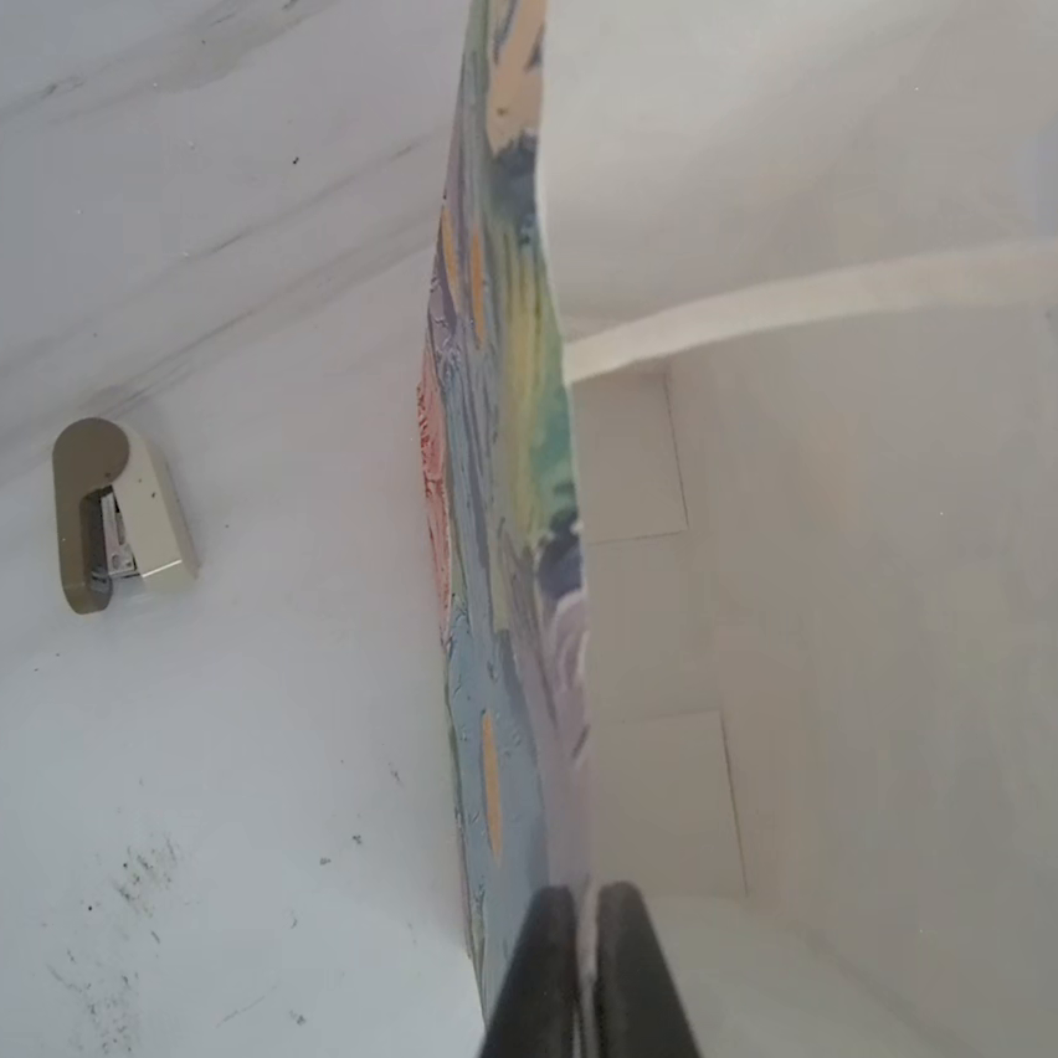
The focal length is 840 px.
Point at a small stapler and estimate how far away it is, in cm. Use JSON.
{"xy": [116, 515], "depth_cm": 31.4}
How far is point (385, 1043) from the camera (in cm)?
30.1
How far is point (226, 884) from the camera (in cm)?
30.7
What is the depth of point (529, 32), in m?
0.09
